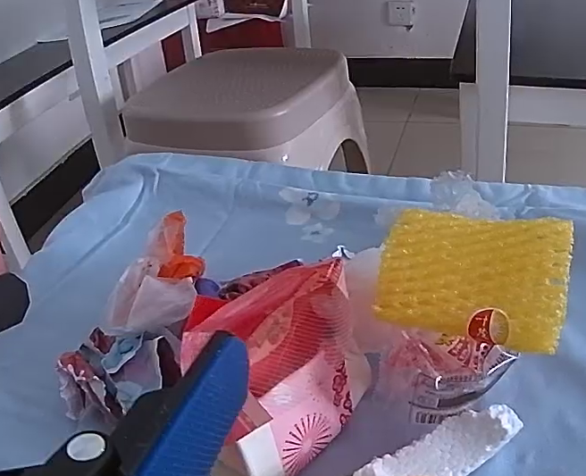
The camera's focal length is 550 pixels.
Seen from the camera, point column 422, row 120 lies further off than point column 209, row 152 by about 101 centimetres.
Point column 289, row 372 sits 23 centimetres from the camera.
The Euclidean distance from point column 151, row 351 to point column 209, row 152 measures 40 centimetres.
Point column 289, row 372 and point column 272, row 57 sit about 65 centimetres from each other.
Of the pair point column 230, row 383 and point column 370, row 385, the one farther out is point column 370, row 385.
